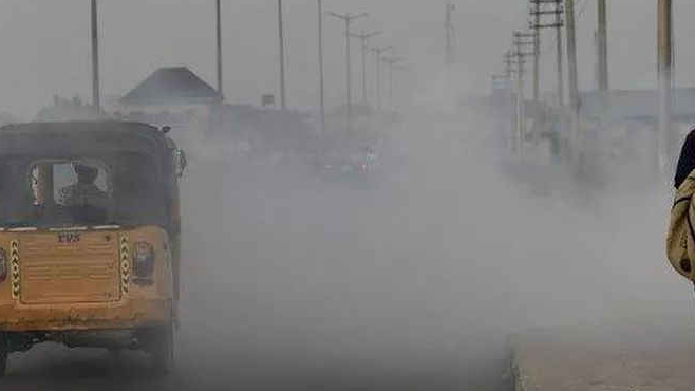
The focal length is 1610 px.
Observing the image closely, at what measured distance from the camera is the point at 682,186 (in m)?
7.36

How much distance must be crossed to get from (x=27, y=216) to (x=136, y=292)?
134 centimetres

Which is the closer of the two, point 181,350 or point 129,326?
point 129,326

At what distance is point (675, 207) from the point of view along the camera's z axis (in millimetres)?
7370

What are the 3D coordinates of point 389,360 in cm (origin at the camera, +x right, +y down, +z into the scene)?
(37, 145, 1414)

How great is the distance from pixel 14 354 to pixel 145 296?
9.09ft

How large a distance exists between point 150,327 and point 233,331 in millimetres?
4109

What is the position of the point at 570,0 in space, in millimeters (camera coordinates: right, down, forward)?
(7342, -6405, 52944)

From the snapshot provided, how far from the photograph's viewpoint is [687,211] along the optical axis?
731cm

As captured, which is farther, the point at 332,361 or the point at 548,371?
the point at 332,361

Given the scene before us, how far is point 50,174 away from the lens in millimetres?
14573

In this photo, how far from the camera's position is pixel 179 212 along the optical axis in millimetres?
15262

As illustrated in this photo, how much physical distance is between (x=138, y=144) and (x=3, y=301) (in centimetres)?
208

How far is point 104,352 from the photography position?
15656 mm

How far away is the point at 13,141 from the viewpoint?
46.6ft

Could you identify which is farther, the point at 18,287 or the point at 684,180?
the point at 18,287

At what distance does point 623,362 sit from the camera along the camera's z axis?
1190 centimetres

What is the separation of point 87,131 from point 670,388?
620cm

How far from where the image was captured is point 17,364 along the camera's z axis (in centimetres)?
1464

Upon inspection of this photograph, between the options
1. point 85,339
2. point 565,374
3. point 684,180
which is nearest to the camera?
point 684,180

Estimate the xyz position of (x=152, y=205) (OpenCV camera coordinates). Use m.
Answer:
(-1.69, 0.09, 13.97)

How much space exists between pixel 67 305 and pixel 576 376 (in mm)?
4319

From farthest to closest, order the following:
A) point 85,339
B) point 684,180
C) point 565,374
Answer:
point 85,339 > point 565,374 > point 684,180
